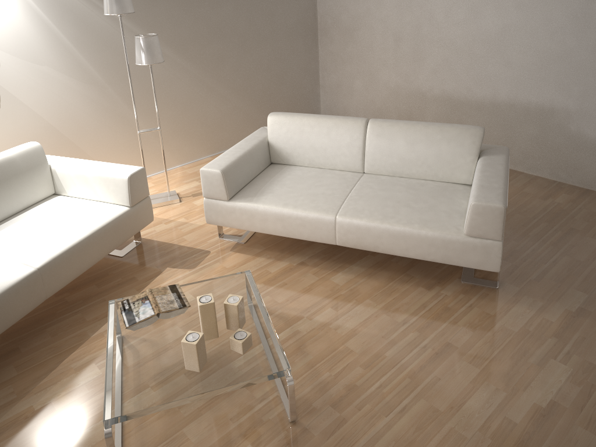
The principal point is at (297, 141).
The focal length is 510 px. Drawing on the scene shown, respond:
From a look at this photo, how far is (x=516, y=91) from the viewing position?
4.13 m

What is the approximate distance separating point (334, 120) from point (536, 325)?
1688 millimetres

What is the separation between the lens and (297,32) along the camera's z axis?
5389 mm

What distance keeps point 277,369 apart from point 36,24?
9.89 ft

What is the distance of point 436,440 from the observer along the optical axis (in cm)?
195

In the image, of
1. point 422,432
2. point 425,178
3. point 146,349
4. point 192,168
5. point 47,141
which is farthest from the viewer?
point 192,168

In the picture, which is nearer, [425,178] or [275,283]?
[275,283]

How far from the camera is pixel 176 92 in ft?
15.0

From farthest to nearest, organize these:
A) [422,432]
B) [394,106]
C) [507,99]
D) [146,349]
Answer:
1. [394,106]
2. [507,99]
3. [146,349]
4. [422,432]

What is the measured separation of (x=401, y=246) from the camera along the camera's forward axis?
110 inches

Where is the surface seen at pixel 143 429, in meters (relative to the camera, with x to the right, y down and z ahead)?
(-0.62, 1.16, 2.06)

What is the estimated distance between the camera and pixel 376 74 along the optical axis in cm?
514

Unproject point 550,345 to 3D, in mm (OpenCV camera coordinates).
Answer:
(1182, 953, 2388)

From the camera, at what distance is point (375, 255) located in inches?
125

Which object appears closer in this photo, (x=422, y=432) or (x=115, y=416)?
(x=115, y=416)

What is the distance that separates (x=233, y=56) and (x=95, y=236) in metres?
2.50

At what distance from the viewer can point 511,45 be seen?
4.06m

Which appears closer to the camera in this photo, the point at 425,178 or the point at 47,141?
the point at 425,178

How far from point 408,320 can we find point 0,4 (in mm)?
3317

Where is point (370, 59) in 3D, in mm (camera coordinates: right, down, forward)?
(733, -832, 5155)

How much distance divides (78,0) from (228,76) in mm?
1522

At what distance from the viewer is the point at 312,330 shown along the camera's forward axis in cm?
256

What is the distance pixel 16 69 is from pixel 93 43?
1.94 feet
